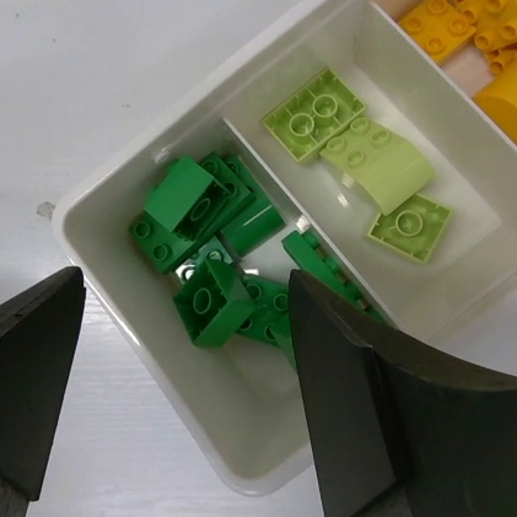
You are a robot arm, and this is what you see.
Should the green-on-lime lego @ (x=323, y=106) go down or up in the frame in order to reach the dark green lego @ (x=214, y=305)?
Answer:
down
I need the green-on-lime lego @ (x=323, y=106) at the dark green lego @ (x=214, y=305). Do I move it left or right in the picture?
Answer:
left
